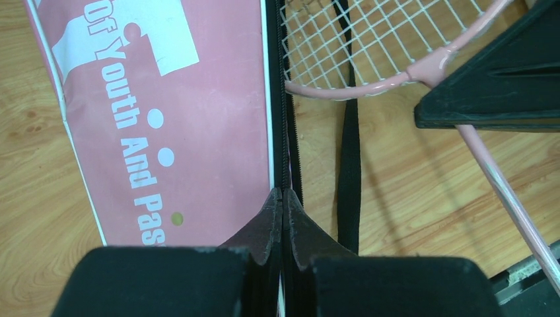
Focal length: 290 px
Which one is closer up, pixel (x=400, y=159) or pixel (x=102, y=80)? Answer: pixel (x=102, y=80)
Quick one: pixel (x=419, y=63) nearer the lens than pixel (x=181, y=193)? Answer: yep
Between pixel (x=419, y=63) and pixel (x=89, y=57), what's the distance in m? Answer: roughly 0.220 m
